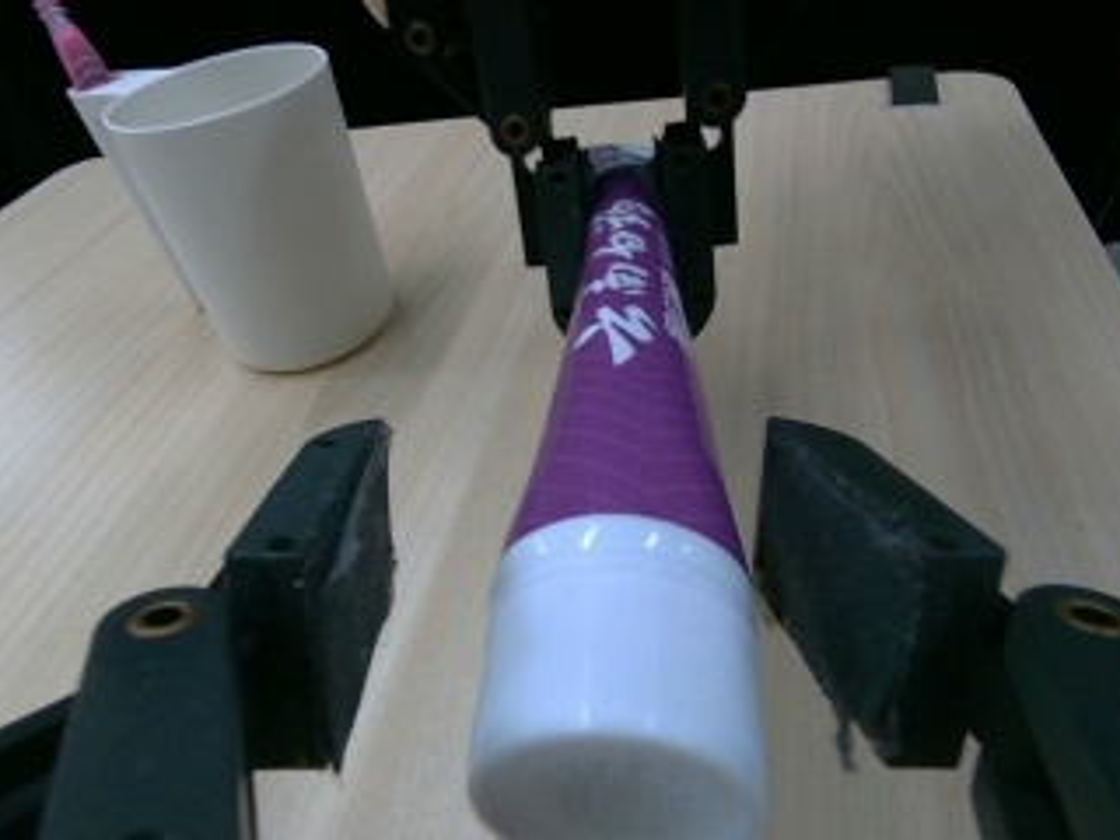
**Question:** The white cap at (621, 747) is the goal: which vertical direction on screen gets the cup at (229, 148) there?
**Answer:** Down

**Question:** which direction does the cup at (229, 148) need to be dragged to reach the white cap at (621, 747), right or left?
**Answer:** Right

**Question:** Is the cup at (229, 148) narrow enough for the robot's fingers, which open to 2.8 centimetres? (Y/N)
**Answer:** N

**Question:** If the white cap at (621, 747) stays put, does the cup at (229, 148) need a nudge closer to the camera or farther from the camera to meet it?
**Answer:** Closer

